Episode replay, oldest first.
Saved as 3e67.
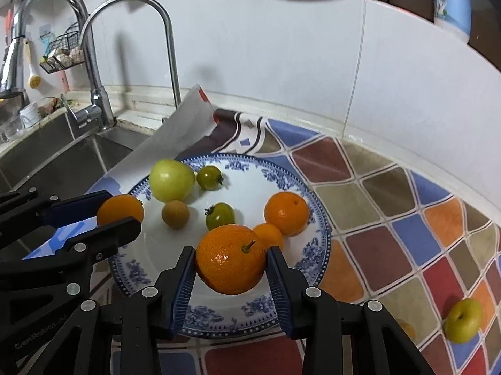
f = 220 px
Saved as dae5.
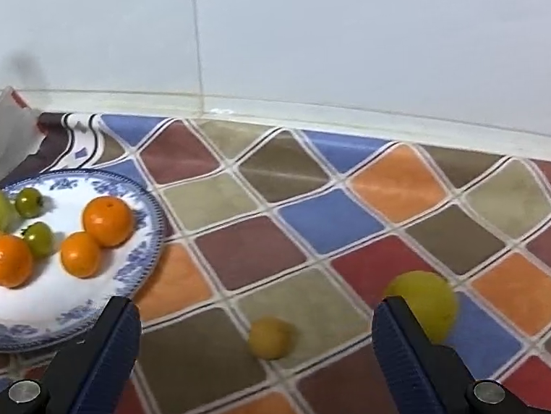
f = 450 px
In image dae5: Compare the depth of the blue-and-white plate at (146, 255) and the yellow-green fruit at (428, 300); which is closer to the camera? I'd say the yellow-green fruit.
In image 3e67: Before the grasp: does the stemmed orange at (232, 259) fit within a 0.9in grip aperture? No.
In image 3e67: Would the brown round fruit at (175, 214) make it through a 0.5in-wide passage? No.
